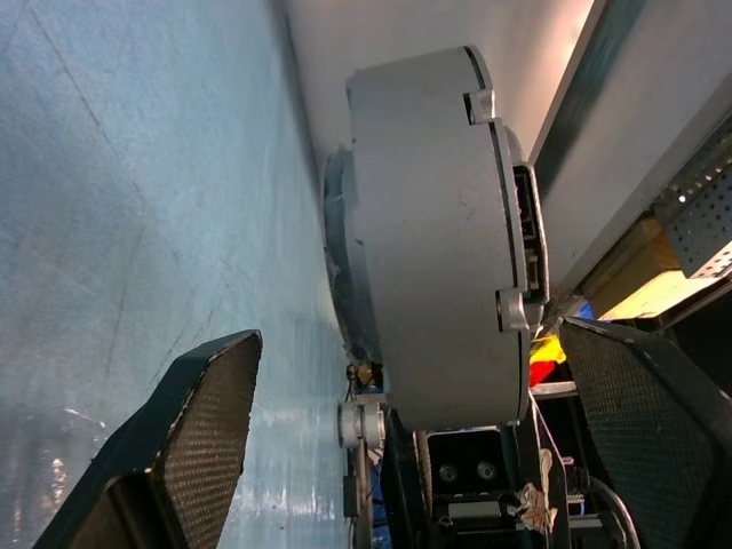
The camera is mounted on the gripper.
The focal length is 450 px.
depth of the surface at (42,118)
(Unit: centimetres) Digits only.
12.1
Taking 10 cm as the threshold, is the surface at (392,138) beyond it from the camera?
No
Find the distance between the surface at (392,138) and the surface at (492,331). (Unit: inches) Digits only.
1.6
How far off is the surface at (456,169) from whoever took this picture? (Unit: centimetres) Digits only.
8.3
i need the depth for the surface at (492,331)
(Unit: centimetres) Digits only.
8.8
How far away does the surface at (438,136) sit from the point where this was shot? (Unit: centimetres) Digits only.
8.5
